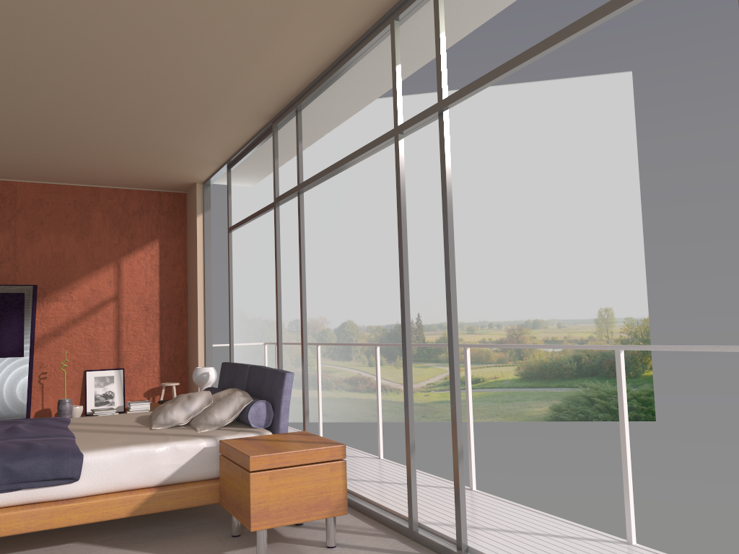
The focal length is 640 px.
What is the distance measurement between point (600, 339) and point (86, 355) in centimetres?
1925

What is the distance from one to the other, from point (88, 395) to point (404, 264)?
569cm

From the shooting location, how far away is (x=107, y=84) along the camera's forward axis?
16.2 ft

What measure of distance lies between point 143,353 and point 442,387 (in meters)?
17.1

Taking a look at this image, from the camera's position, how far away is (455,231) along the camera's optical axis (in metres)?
24.4

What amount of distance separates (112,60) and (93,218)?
13.4ft

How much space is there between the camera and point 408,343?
12.3 feet

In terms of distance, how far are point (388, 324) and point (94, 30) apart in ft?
69.1

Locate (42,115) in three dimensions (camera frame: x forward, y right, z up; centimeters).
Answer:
(556, -284, 141)

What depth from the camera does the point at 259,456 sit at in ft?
11.1

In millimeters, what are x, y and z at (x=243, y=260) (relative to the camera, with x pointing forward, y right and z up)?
(26146, -5145, 693)

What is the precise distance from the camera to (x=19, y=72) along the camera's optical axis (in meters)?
4.66

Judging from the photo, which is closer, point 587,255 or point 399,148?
point 399,148

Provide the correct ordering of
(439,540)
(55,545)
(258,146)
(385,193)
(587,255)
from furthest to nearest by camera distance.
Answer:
1. (385,193)
2. (587,255)
3. (258,146)
4. (55,545)
5. (439,540)

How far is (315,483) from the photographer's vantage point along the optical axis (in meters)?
3.52

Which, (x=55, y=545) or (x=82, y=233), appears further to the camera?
(x=82, y=233)

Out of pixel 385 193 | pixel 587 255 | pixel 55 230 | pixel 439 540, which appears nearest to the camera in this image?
pixel 439 540

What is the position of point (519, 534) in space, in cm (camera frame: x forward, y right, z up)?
(346, 81, -140)

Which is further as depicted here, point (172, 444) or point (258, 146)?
point (258, 146)

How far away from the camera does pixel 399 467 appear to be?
526 centimetres

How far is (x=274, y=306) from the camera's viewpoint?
25.7m

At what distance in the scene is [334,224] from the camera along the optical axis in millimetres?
25455

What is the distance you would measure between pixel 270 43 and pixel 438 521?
3.25 m
